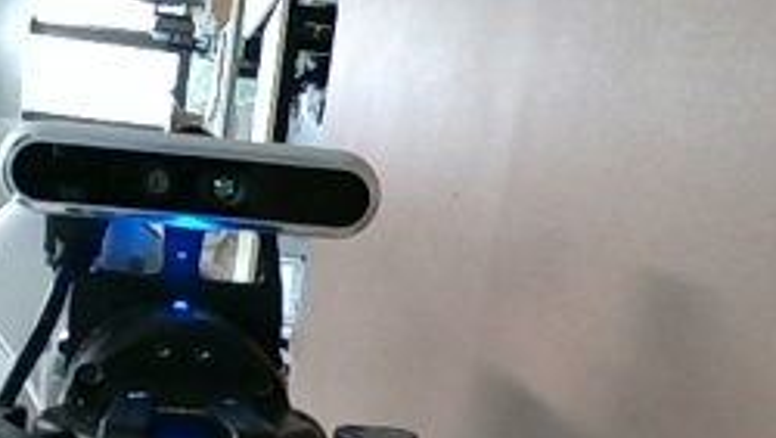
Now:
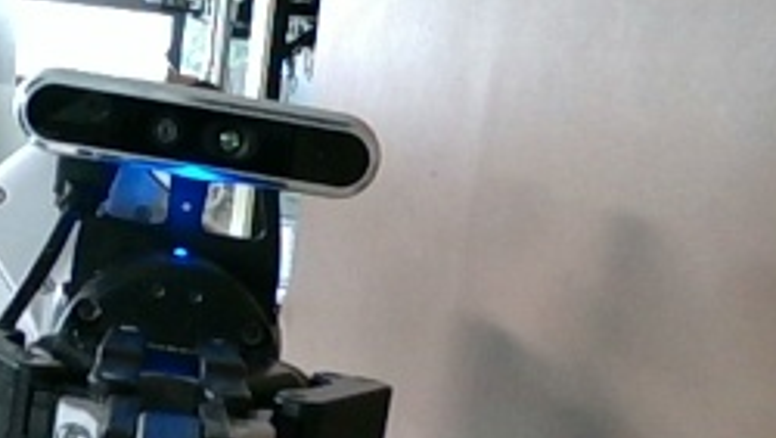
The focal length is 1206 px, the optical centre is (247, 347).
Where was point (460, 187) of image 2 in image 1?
[486, 207]
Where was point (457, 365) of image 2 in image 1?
[482, 387]
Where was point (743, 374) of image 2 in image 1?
out of view
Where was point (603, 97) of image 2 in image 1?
[646, 106]
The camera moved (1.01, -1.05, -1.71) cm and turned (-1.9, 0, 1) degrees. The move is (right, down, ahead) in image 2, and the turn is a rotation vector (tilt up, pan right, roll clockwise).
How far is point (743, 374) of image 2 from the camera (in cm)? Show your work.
Same point in image 1: out of view, so can't triangulate
Depth by eye ≈ 32.4 cm
